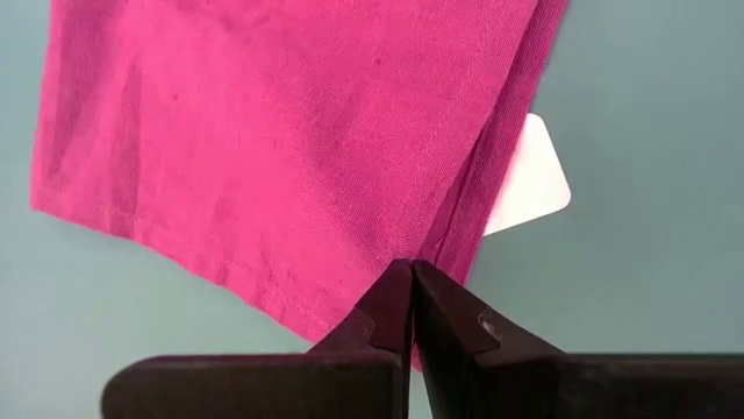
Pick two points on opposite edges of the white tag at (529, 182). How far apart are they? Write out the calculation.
True size ≈ 2.2 cm
Endpoints: (507, 174), (569, 197)
Size in pixels = √((569 − 507)² + (197 − 174)²) = 66 px
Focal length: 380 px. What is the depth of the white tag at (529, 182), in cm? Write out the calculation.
Distance = focal length × true size / size in pixels = 380 × 2.2 / 66 = 12.7 cm
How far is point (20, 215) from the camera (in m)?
0.21
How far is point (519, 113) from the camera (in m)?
0.13
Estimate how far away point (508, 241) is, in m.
0.14
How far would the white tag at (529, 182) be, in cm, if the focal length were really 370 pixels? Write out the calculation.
Distance = focal length × true size / size in pixels = 370 × 2.2 / 66 = 12.3 cm
